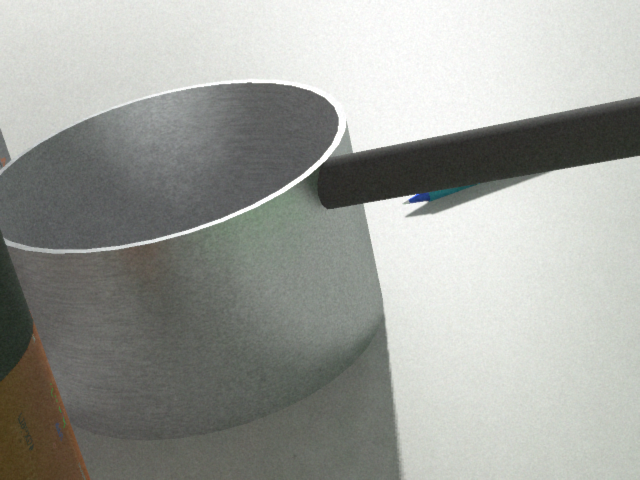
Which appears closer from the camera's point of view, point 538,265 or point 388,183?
point 388,183

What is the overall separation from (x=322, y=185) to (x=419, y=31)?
42.0 cm

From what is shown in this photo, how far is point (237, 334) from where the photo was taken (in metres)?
0.63

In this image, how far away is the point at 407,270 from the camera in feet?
2.42

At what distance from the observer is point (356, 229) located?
0.67 metres

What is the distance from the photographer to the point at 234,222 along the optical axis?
0.61 meters

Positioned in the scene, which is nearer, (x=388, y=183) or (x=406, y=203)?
(x=388, y=183)

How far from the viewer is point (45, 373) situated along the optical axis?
432 millimetres

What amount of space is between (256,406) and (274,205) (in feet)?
0.30

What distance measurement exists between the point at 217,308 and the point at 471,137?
0.12m

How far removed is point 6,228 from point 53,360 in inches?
3.10

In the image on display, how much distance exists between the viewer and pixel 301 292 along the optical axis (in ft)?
2.10

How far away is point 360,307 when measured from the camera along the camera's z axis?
2.215 feet

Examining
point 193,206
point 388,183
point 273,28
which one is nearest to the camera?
point 388,183

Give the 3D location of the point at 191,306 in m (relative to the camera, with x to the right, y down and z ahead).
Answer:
(-0.052, 0.027, 0.620)

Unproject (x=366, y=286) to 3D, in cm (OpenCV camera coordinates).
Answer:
(2.1, 2.1, 68.1)

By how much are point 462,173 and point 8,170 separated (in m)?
0.23

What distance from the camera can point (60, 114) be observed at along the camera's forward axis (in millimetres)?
1045

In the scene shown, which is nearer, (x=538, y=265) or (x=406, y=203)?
(x=538, y=265)

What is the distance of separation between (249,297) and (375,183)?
0.230ft

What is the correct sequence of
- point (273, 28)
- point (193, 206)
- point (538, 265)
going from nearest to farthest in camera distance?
point (538, 265) → point (193, 206) → point (273, 28)

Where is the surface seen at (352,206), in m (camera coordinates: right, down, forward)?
(0.014, -0.015, 0.666)

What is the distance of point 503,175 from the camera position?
0.59 m
